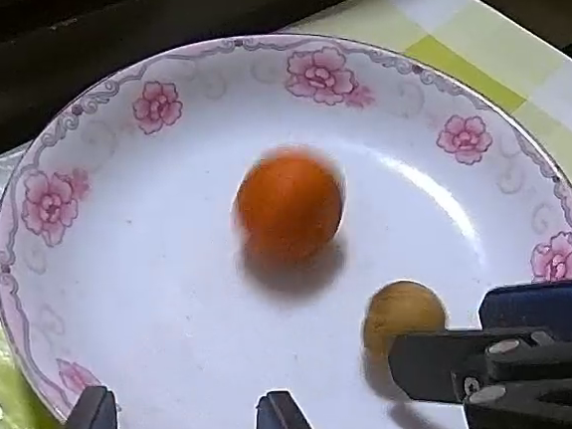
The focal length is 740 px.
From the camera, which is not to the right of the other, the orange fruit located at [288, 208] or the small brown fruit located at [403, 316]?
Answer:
the orange fruit
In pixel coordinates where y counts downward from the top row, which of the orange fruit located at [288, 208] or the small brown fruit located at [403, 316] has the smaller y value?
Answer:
the orange fruit
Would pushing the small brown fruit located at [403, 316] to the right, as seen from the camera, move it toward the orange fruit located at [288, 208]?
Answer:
no
